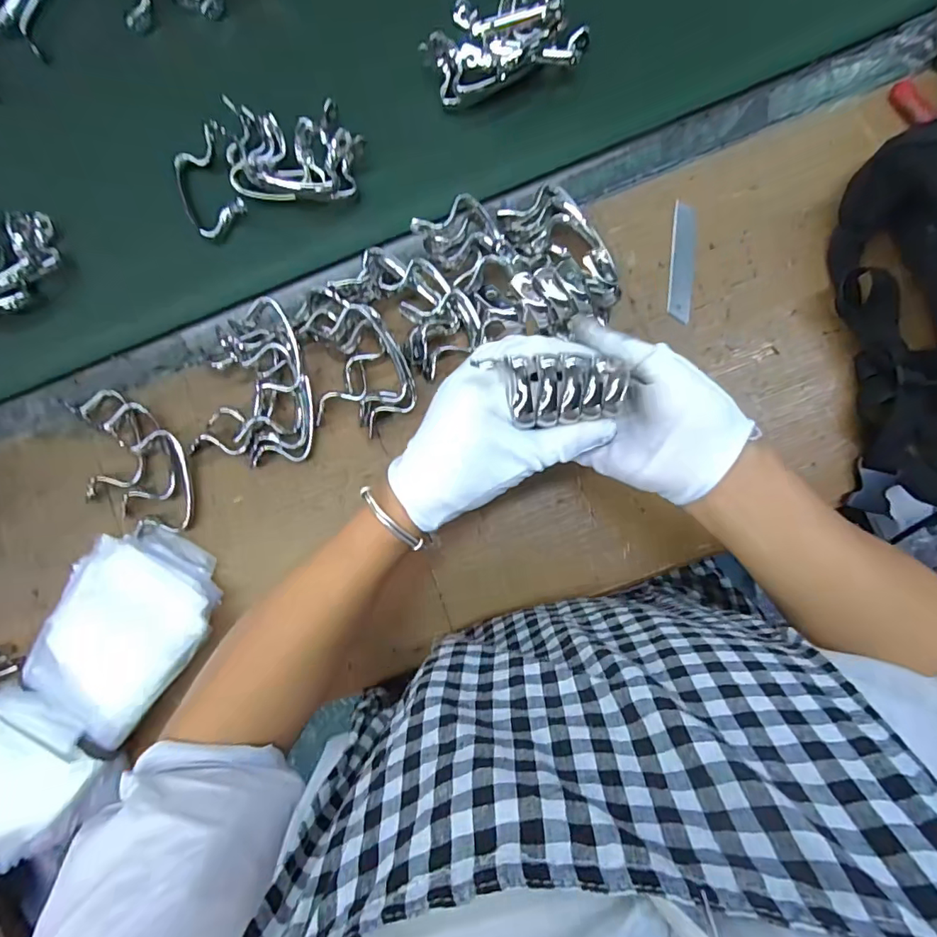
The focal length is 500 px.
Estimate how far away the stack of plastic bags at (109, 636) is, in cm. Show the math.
Edge pixels: (192, 542), (58, 706)
True span ≈ 17.4 cm
Span in the image = √((192 - 58)² + (706 - 542)²) = 212 px
Distance from the camera = focal length × true span / span in the image = 500 × 17.4 / 212 = 41.0 cm
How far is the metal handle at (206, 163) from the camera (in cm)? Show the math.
Edge pixels: (203, 124), (231, 228)
True span ≈ 9.7 cm
Span in the image = √((231 - 203)² + (228 - 124)²) = 108 px
Distance from the camera = focal length × true span / span in the image = 500 × 9.7 / 108 = 44.9 cm
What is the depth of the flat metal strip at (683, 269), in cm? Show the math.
Edge pixels: (687, 203), (679, 322)
True span ≈ 10.1 cm
Span in the image = √((687 - 679)² + (322 - 203)²) = 119 px
Distance from the camera = focal length × true span / span in the image = 500 × 10.1 / 119 = 42.4 cm
